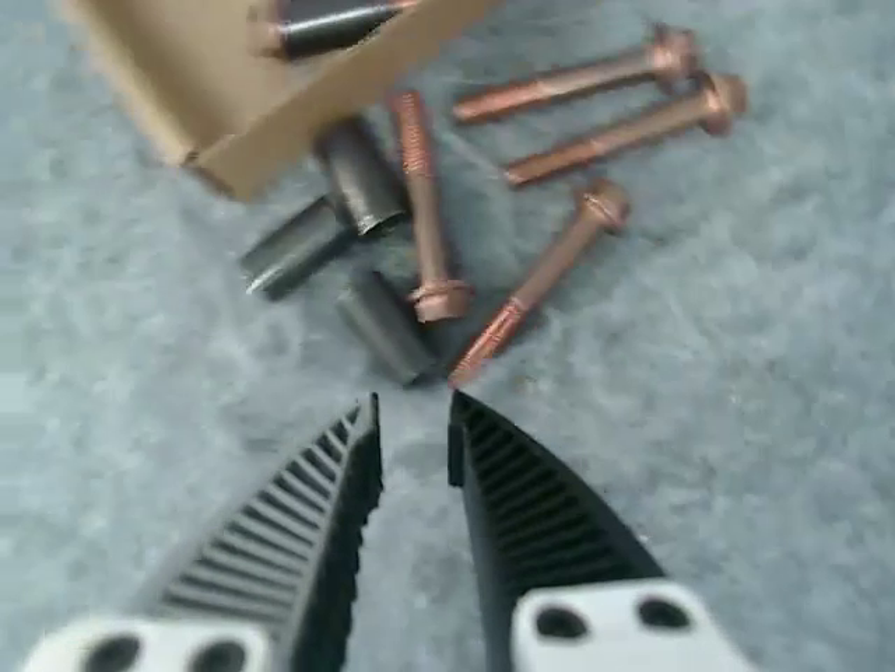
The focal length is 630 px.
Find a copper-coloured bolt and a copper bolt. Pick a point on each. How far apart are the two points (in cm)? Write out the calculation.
Copper-coloured bolt: pixel (719, 98), depth ≈ 18.7 cm
Copper bolt: pixel (442, 294), depth ≈ 19.7 cm
Gap across the image ≈ 10.0 cm
Depth gap = 19.7 − 18.7 = 1.0 cm
Distance = √(gap across the image² + depth gap²) = √(10.0² + 1.0²) = 10.0 cm
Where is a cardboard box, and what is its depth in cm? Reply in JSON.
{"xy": [228, 112], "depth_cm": 22.5}
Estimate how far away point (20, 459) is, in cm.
23.0
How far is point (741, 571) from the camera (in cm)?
18.6
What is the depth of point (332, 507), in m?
0.10
